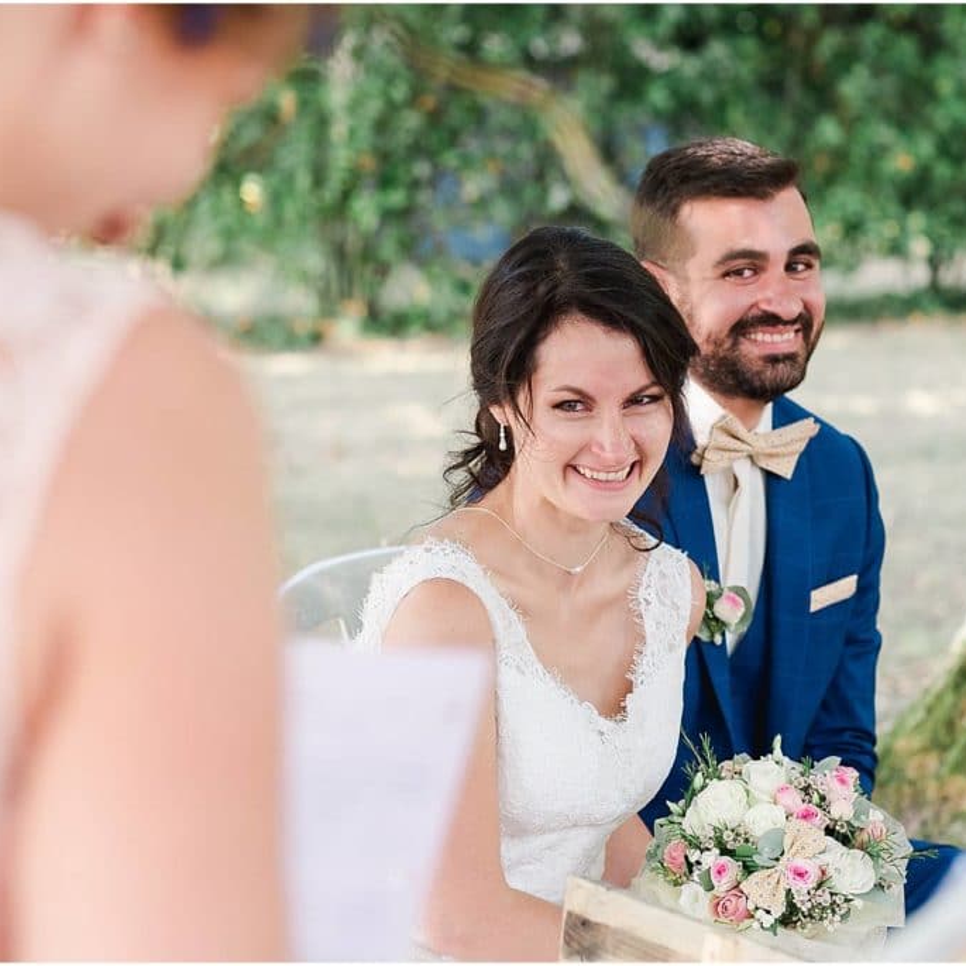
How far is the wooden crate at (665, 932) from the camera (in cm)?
163.1
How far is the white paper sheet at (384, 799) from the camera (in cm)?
112.3
